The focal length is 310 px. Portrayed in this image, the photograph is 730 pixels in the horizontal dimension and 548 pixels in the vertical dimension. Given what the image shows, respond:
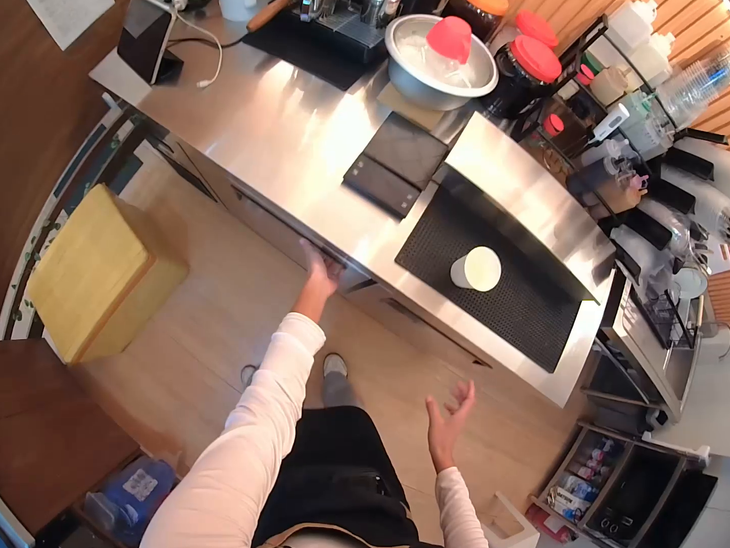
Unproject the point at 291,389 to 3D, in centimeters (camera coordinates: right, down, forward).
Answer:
(-8.7, 14.0, 35.0)

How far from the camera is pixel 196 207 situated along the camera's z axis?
1197 mm

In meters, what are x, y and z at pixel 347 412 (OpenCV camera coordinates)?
(-0.043, 0.365, 0.763)

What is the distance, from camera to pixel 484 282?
1.580 ft

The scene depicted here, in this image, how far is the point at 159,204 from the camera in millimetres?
1150

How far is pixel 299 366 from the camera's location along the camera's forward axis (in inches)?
15.19

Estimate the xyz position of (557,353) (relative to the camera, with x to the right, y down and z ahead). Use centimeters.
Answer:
(42.5, 17.6, 57.6)

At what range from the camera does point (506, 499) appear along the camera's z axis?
1298mm

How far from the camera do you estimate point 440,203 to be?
1.859ft

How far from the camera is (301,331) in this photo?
42.8cm

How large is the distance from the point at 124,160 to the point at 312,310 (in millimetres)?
1155

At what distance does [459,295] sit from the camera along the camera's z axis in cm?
55.3

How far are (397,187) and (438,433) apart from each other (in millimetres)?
440

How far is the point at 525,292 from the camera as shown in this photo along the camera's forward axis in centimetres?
58.6
